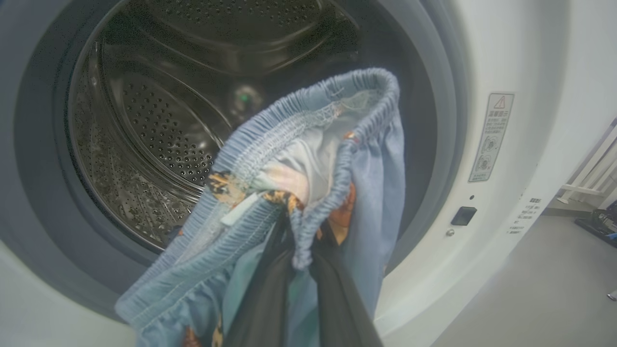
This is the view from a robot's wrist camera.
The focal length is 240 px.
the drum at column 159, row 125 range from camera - 17.6 inches
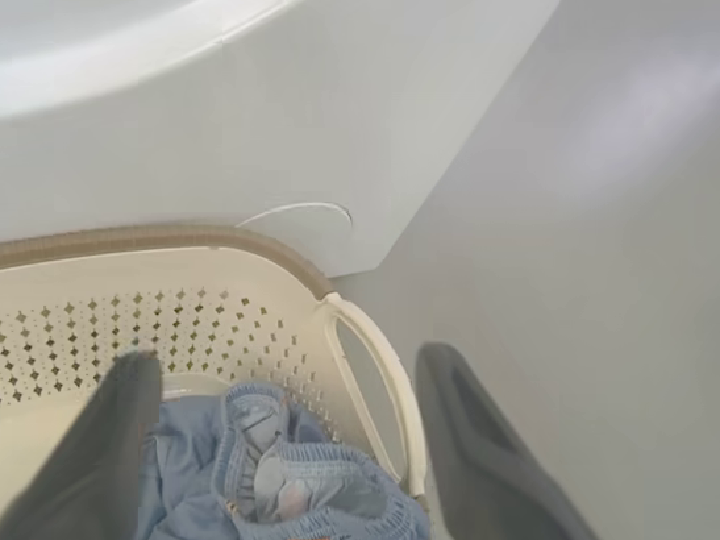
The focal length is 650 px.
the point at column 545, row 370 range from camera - 22.1 inches
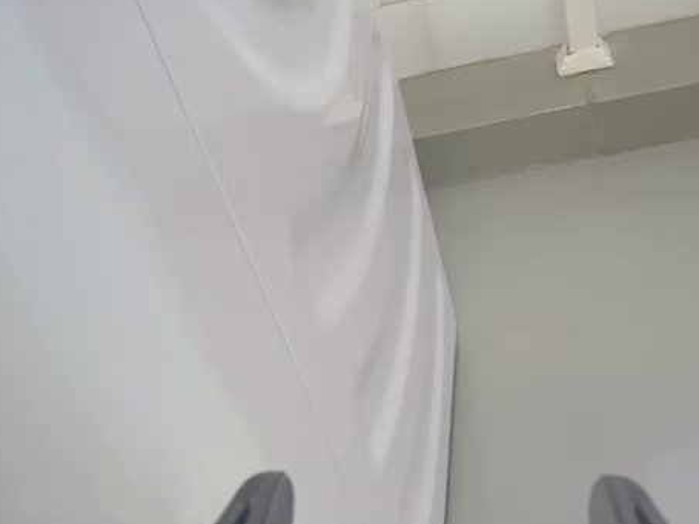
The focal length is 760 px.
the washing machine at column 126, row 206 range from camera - 8.2 inches
